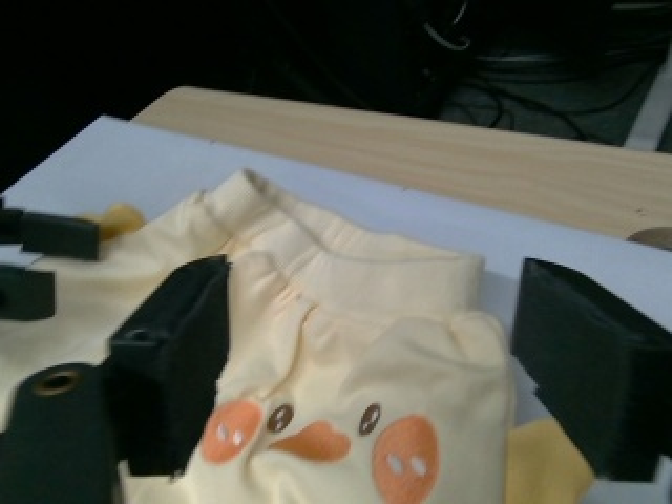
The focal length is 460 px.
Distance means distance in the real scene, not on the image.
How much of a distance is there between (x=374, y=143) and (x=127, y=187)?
22.2 centimetres

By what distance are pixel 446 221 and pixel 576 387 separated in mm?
205

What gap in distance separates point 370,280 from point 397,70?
1154 mm

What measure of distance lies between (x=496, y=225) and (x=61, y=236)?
24.3 centimetres

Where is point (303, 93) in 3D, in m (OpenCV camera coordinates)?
(-0.099, -0.479, 1.374)

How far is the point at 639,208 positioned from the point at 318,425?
8.64 inches

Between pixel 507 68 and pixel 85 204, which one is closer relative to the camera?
pixel 85 204

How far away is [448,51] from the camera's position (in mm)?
1381

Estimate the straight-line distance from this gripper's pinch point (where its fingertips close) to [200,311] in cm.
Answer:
4.6

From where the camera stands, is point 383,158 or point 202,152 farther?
point 202,152

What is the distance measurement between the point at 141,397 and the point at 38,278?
0.166 m

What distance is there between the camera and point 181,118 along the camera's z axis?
50.3cm

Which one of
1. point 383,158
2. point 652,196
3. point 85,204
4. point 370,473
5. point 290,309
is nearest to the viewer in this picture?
point 370,473

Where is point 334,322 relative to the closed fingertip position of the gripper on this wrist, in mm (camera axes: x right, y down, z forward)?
(-7, 27, 104)

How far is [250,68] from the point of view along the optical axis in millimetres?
1322

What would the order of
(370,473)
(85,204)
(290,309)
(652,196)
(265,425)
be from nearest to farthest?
(370,473), (265,425), (290,309), (652,196), (85,204)

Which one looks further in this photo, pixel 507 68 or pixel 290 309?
pixel 507 68

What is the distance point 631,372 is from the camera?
0.062m

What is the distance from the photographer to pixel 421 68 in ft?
4.309

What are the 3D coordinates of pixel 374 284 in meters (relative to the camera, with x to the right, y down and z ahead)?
(0.018, 0.015, 0.214)

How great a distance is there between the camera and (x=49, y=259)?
0.258m

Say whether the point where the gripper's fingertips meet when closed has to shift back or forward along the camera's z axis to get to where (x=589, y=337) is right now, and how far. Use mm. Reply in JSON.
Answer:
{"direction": "back", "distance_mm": 43}

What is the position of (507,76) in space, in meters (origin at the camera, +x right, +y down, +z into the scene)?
(0.579, -0.594, 1.551)

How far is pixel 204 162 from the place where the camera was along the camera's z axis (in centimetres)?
39.1

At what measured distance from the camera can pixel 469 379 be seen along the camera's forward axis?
0.169 meters

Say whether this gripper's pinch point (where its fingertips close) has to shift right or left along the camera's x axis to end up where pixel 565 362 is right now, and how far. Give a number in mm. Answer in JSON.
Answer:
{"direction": "right", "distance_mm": 31}

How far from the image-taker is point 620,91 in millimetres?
1359
